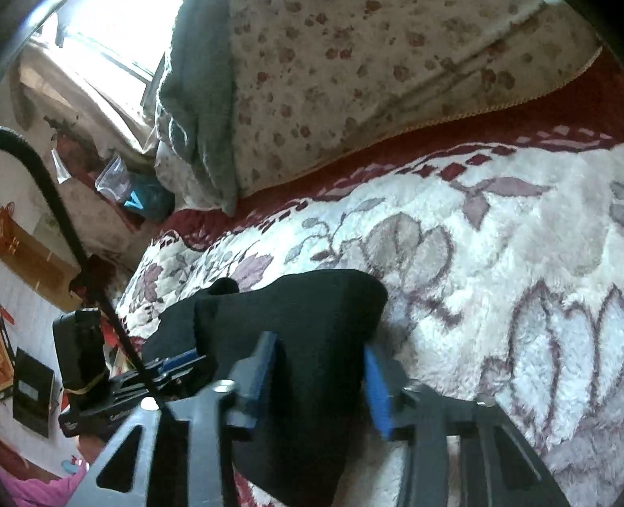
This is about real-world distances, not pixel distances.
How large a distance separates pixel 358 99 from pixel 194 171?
52.2 centimetres

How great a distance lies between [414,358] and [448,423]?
58 mm

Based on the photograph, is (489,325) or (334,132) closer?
(489,325)

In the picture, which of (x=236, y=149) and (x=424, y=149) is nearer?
(x=424, y=149)

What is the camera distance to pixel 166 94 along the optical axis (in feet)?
1.537

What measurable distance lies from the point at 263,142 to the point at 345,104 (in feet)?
0.668

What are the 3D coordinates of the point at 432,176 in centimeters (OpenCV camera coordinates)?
(11.0, -7.3, 20.2)

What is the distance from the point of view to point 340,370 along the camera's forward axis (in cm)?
9.7

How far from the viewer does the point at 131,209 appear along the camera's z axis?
0.956 metres

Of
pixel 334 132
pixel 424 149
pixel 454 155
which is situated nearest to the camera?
pixel 454 155

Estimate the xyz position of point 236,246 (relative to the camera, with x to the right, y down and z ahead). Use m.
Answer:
(-0.132, -0.014, 0.425)

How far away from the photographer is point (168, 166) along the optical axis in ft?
2.602

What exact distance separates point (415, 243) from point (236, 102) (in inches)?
20.18

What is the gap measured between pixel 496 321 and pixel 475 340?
0.047ft

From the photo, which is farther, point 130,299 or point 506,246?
point 130,299

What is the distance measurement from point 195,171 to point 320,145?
1.394ft

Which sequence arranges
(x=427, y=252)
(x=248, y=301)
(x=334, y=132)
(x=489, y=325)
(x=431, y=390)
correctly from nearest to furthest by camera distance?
(x=431, y=390), (x=489, y=325), (x=427, y=252), (x=248, y=301), (x=334, y=132)

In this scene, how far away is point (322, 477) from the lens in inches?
3.07

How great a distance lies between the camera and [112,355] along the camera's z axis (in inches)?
54.79

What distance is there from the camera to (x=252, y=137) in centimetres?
48.0

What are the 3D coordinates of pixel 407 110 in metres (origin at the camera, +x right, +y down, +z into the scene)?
(0.130, -0.201, 0.284)

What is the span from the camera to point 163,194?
1.074 metres

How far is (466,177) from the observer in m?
0.172
